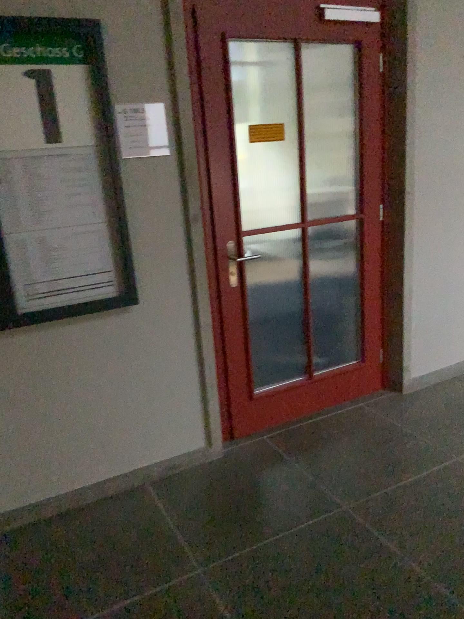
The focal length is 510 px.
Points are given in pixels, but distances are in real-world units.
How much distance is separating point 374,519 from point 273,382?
38.4 inches

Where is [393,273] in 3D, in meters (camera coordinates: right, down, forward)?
(0.96, -0.17, 3.03)

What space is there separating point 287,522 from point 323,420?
0.87m

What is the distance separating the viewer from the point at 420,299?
305 cm

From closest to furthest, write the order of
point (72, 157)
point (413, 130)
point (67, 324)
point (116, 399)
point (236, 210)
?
point (72, 157)
point (67, 324)
point (116, 399)
point (236, 210)
point (413, 130)

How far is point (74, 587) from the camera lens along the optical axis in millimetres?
1855

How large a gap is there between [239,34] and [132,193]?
2.93ft

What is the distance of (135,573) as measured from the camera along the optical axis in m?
1.90

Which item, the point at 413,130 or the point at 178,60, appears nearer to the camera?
the point at 178,60

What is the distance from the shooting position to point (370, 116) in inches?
110

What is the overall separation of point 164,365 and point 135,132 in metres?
1.05

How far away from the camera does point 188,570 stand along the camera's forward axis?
6.22ft

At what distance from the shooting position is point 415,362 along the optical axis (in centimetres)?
318

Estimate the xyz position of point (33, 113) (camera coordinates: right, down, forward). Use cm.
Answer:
(-75, -72, 196)

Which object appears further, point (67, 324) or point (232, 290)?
point (232, 290)

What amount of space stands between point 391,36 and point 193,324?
1.84 meters

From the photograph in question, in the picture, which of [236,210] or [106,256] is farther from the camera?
[236,210]

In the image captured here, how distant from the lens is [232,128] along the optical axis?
7.96ft

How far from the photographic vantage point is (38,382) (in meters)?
2.18

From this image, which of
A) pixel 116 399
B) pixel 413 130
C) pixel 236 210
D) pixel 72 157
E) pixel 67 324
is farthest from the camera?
pixel 413 130

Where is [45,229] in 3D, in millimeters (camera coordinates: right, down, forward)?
(-744, -293, 2062)

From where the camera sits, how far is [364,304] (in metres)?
3.01

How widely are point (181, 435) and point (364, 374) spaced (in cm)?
122
